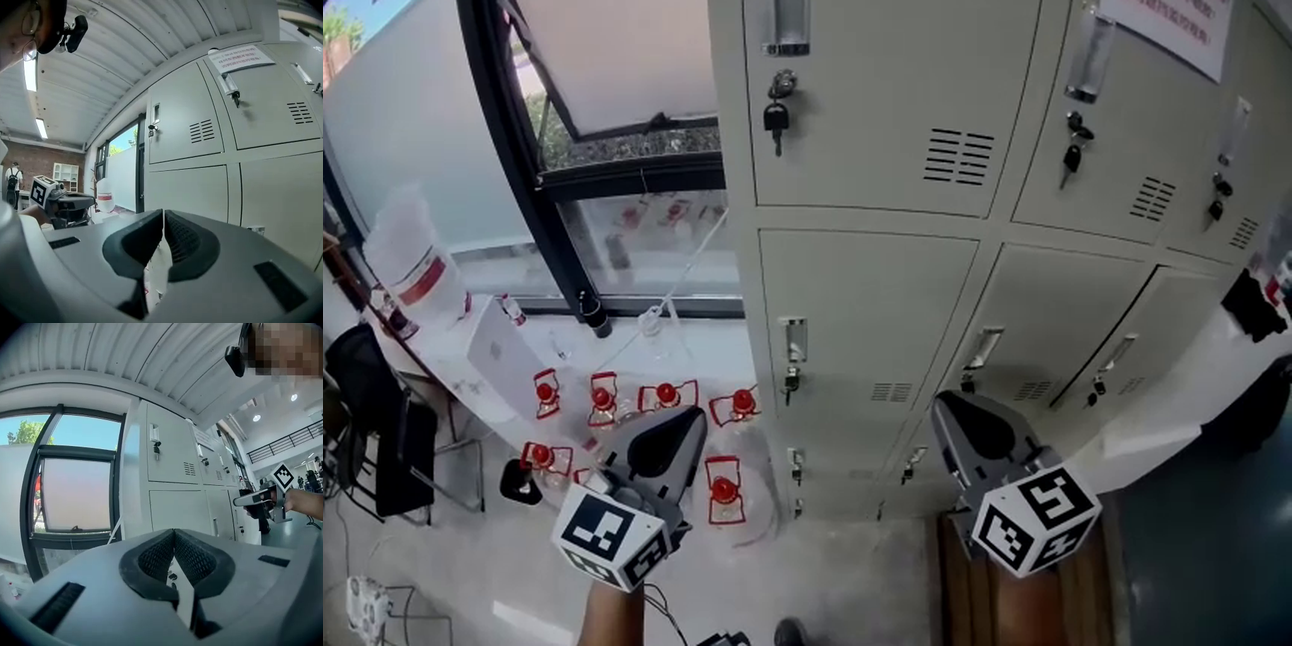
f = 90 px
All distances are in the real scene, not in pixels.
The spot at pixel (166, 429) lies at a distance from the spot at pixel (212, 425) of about 173.8 cm.
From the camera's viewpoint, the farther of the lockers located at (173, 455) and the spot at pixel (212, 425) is the spot at pixel (212, 425).
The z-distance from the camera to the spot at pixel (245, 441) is 485.0 cm.
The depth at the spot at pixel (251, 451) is 456.9 cm.
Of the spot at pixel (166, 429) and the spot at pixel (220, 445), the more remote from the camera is the spot at pixel (220, 445).
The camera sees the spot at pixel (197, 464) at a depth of 47.9 cm.
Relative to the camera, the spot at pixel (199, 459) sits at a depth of 50.2 cm.
